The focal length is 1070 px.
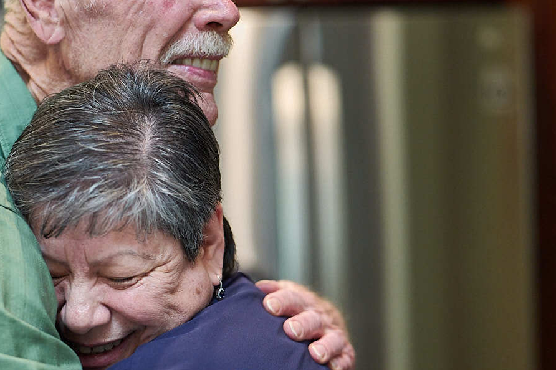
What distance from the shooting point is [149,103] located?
88cm

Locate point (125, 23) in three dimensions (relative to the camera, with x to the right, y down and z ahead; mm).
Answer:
(-148, -157, 1035)

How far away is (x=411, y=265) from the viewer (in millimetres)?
2504

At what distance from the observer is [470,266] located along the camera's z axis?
8.35ft

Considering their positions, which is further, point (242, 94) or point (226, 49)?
point (242, 94)

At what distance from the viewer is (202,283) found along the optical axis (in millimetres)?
910

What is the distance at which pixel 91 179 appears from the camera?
0.83 m

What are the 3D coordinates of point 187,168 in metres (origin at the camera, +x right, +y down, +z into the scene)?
(-0.07, -0.01, 0.87)

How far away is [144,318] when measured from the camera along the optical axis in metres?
0.88

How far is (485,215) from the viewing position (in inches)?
100

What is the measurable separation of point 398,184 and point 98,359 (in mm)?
1646

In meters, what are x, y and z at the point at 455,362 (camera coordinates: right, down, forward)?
(0.41, 0.41, 2.53)

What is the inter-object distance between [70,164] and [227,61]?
1.58m

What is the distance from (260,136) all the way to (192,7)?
136 cm

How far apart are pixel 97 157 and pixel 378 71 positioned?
5.58 feet

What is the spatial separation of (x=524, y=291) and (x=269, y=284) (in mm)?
1587

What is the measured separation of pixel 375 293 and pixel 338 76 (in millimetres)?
501

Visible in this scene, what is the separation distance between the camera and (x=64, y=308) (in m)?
0.87

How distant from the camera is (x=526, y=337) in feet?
8.48

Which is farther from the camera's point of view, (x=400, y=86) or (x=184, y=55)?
(x=400, y=86)

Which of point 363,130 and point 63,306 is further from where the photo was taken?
point 363,130

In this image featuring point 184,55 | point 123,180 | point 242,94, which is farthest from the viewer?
point 242,94

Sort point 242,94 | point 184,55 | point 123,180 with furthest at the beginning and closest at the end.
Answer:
1. point 242,94
2. point 184,55
3. point 123,180
